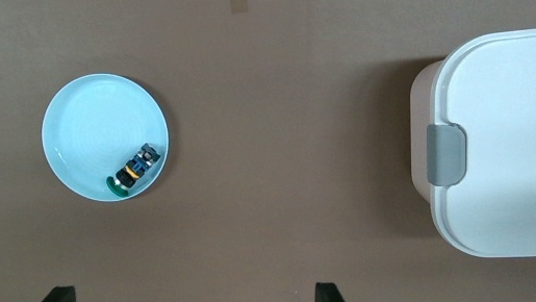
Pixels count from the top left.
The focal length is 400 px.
### Hand placement for shoving the green-capped switch at (133,169) away from the gripper: left or right side of it, from the camera's view?
right

### To line up the gripper with the green-capped switch at (133,169), which way, right or left, should the gripper be moved in the camera's view?
left

